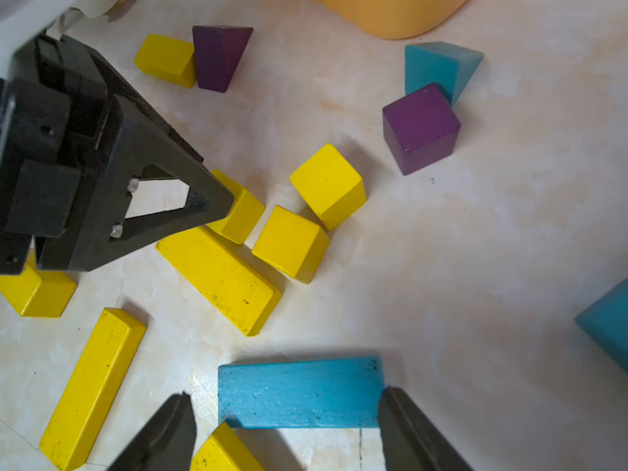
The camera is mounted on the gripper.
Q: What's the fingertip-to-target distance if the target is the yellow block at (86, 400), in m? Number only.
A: 0.175
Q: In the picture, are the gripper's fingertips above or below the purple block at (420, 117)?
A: below
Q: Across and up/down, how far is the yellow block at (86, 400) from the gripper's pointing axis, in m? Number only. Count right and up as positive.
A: [-0.129, -0.094]
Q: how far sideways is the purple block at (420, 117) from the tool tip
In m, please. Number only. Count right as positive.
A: 0.069
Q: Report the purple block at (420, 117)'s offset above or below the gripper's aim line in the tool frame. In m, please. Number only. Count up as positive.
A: 0.064
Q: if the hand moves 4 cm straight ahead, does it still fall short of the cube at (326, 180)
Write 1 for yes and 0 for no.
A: 1
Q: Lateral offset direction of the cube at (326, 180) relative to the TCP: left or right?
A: right
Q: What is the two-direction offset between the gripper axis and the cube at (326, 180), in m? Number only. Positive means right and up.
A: [0.021, 0.034]
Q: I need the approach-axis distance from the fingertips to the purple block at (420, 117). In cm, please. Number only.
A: 11.0
